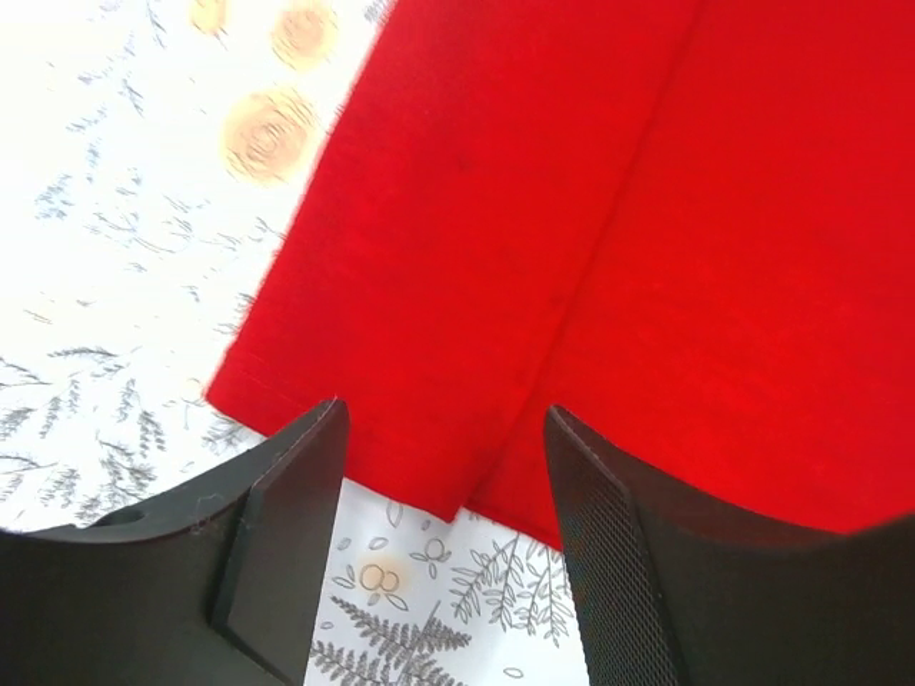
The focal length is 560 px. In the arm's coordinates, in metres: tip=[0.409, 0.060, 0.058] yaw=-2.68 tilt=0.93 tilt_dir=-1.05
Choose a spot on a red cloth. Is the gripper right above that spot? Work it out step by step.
Red cloth: pixel (631, 213)
Where the gripper would land: (453, 407)
Offset right in the picture ≈ 0.060 m
Offset up in the picture ≈ 0.067 m
Picture right, in the arm's axes = (cos(yaw), sin(yaw)) = (cos(-2.68), sin(-2.68)) = (-0.895, -0.445)
Picture up, in the arm's axes = (-sin(yaw), cos(yaw)) = (0.445, -0.895)
Move = offset right * picture right + offset up * picture up = 0.060 * (-0.895, -0.445) + 0.067 * (0.445, -0.895) = (-0.024, -0.087) m
New position = tip + move = (0.409, 0.060) + (-0.024, -0.087) = (0.385, -0.027) m
Distance to move = sqrt((-0.024)^2 + (-0.087)^2) = 0.090 m
Lined up (within 0.02 m)? 0.090 >= 0.02, so no
